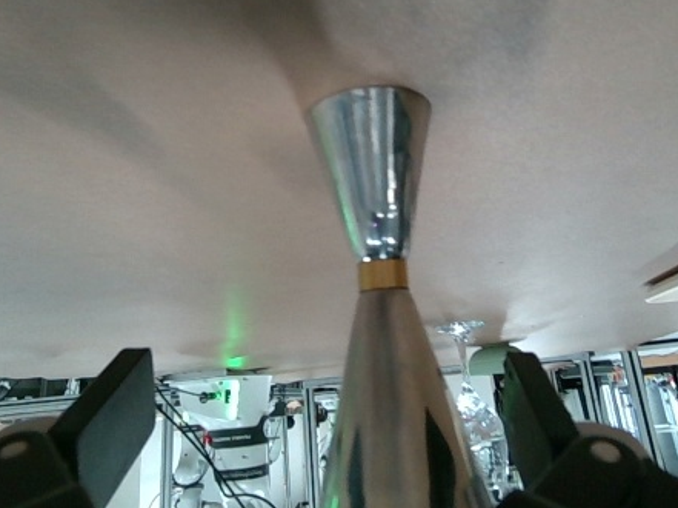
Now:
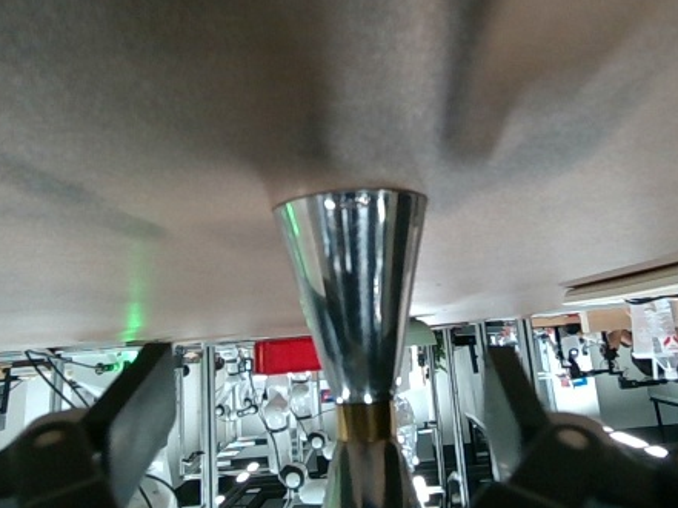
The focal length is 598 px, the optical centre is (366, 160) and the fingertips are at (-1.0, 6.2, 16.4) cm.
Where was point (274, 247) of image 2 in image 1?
[321, 184]
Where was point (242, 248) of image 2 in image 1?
[296, 185]
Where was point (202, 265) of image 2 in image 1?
[268, 219]
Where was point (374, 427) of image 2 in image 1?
[390, 279]
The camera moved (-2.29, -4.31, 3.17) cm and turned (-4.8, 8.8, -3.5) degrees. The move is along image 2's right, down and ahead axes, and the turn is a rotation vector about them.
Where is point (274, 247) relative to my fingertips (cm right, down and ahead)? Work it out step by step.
Same point in image 1: (321, 184)
Lens distortion: small
Without the rotation = (321, 184) rotated by (4.8, -8.8, 3.5) degrees = (227, 128)
Parallax in y = 128 - 247 = -119 px
Pixels from centre = 128 - 160 = -32 px
Depth = (focal length * move down - pixels from centre * move ahead) / parallax = (598 * (-4.31) - (-32) * 3.17) / (-119) = (-2577.38 - (-101.44)) / (-119) = -2475.94 / (-119) = 20.8 cm
Right of the camera = (x - centre x) * depth / focal length = (274 - 366) * 20.8 / 598 = -3.2 cm
Down from the camera = (y - centre y) * depth / focal length = (247 - 160) * 20.8 / 598 = 3.0 cm
Offset = (right, down, depth) - fingertips = (-3.2, 3.0, 20.8) - (-1.0, 6.2, 16.4) = (-2.2, -3.2, 4.4) cm
Between the fingers? no
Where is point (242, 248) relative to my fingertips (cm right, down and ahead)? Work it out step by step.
Same point in image 1: (296, 185)
Lens distortion: small
Without the rotation = (296, 185) rotated by (4.8, -8.8, 3.5) degrees = (200, 127)
Parallax in y = 127 - 248 = -121 px
Pixels from centre = 127 - 160 = -33 px
Depth = (focal length * move down - pixels from centre * move ahead) / parallax = (598 * (-4.31) - (-33) * 3.17) / (-121) = (-2577.38 - (-104.61)) / (-121) = -2472.77 / (-121) = 20.4 cm
Right of the camera = (x - centre x) * depth / focal length = (242 - 366) * 20.4 / 598 = -4.2 cm
Down from the camera = (y - centre y) * depth / focal length = (248 - 160) * 20.4 / 598 = 3.0 cm
Offset = (right, down, depth) - fingertips = (-4.2, 3.0, 20.4) - (-1.0, 6.2, 16.4) = (-3.2, -3.2, 4.0) cm
Between the fingers? no
